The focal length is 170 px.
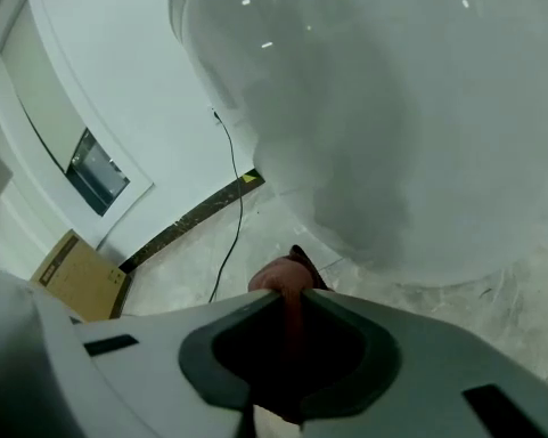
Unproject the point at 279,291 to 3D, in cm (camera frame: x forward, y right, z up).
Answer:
(10.6, 0.3, -4.6)

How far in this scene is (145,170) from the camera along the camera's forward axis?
824 mm

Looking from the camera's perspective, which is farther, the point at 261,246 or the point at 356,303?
the point at 261,246

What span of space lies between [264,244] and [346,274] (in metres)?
0.288

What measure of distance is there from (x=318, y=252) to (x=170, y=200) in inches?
34.96

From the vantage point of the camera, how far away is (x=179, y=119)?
0.705 m

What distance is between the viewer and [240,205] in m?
0.860

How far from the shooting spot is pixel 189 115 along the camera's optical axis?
700mm

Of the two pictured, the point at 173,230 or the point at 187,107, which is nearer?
the point at 187,107

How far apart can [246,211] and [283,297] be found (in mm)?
701

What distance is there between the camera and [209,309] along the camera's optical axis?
7.5cm

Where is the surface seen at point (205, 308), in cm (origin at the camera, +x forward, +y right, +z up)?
(7.5, -3.2, -4.2)

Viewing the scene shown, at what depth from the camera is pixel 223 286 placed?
0.531 m

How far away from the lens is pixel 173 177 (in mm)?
858

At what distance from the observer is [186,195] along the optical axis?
91.7cm

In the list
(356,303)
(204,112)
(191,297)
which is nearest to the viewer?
(356,303)

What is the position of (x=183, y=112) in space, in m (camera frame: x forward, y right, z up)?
(0.689, -0.437, 0.486)

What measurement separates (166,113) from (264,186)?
1.987 ft

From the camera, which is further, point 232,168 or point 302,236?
point 232,168

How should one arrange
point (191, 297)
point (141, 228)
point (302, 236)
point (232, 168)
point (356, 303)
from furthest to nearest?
point (141, 228)
point (232, 168)
point (191, 297)
point (302, 236)
point (356, 303)

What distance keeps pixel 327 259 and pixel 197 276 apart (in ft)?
1.697

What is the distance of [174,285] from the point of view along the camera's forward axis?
2.312 ft

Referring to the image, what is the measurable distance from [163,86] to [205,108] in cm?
24.2
